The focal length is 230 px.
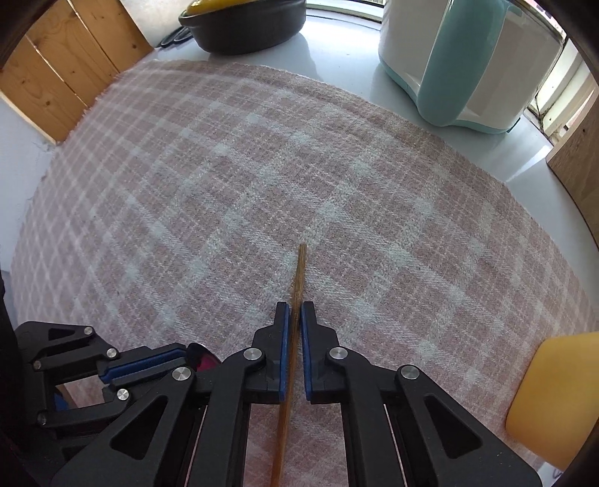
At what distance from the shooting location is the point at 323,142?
15.2 cm

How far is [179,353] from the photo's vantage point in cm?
11.1

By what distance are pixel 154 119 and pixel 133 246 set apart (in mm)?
142

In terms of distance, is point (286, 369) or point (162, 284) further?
point (162, 284)

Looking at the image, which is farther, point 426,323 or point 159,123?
point 159,123

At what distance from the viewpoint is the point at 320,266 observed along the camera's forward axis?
13.2 centimetres

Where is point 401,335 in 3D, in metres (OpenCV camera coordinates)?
(0.062, 0.050, 0.117)

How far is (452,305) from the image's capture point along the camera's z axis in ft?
0.384

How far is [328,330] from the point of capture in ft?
0.320

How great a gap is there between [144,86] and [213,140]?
0.690 ft

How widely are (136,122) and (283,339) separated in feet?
0.892

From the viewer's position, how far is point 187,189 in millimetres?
153

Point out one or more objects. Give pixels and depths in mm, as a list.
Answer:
- thin brown wooden chopstick (299, 273): 131 mm
- spoon bowl (204, 359): 119 mm

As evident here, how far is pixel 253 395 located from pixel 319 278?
0.253ft

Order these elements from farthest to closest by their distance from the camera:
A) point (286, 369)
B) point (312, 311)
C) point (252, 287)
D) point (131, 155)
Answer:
point (131, 155) → point (252, 287) → point (312, 311) → point (286, 369)

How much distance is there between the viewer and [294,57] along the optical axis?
189 millimetres

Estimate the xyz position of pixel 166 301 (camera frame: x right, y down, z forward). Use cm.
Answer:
(-8.7, 3.5, 13.6)

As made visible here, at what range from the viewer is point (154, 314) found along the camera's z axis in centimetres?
13.5
